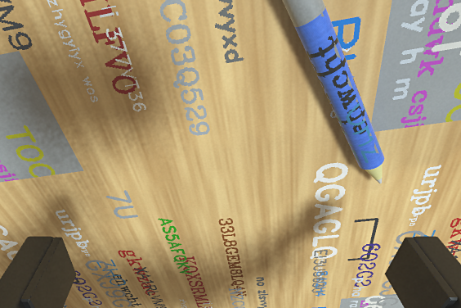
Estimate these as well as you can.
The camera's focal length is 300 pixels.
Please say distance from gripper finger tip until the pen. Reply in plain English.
Looks like 66 mm.
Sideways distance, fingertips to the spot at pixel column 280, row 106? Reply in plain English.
Estimate: 19 mm right.
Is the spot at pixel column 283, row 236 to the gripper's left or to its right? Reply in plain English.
Right!
